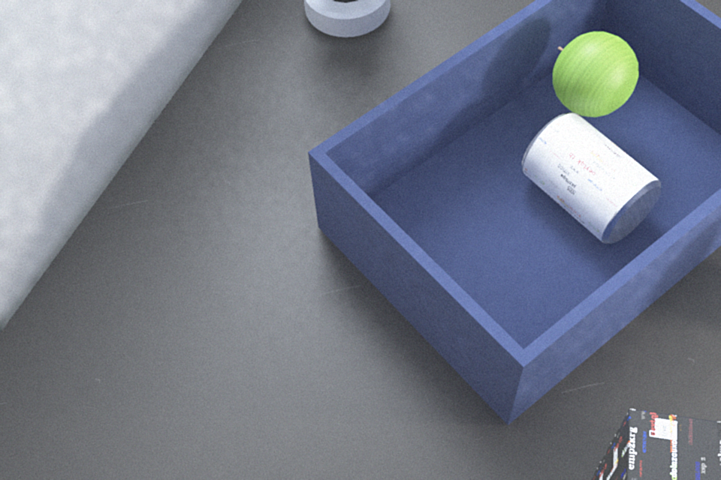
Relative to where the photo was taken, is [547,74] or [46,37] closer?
[46,37]

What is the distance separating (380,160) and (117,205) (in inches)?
10.42

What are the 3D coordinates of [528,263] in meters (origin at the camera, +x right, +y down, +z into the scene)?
(0.155, 0.022, 0.886)

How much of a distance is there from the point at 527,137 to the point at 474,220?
0.11 m

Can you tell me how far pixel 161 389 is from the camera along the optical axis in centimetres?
83.6

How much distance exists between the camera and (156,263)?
904 millimetres

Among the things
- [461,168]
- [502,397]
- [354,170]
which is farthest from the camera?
[461,168]

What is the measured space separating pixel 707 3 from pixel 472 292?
45.3 centimetres

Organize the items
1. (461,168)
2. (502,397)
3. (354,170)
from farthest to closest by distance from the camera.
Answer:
(461,168) → (354,170) → (502,397)

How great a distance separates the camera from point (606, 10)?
3.225 ft

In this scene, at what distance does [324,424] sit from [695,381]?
320 millimetres

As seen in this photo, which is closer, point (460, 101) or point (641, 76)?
point (460, 101)

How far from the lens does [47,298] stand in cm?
88.8

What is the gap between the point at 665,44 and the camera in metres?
0.94

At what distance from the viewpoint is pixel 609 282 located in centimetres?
74.0

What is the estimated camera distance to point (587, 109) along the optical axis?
2.856 feet

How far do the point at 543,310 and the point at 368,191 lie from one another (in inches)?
7.82

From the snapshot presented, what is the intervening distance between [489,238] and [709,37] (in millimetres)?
275

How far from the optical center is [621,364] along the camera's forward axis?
0.83m

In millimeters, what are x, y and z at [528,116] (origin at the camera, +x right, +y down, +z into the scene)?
(171, -125, 975)

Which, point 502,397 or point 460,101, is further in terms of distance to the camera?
point 460,101

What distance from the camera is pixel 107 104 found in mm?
916

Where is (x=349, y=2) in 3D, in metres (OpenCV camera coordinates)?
(-0.012, -0.253, 1.024)
